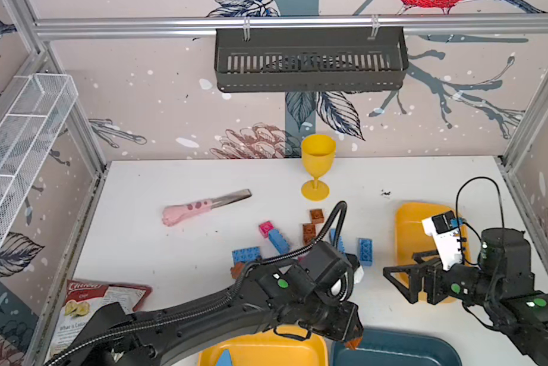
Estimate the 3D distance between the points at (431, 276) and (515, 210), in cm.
58.8
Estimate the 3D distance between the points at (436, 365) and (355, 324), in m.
0.23
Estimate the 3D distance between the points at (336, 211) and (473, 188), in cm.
67.3
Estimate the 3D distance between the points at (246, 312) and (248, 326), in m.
0.03
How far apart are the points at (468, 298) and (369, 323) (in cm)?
29.6
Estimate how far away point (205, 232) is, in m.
1.09
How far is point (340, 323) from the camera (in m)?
0.70
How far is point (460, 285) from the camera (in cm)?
69.2
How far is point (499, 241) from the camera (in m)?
0.63
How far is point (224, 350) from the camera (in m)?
0.88
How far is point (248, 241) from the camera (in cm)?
107.8
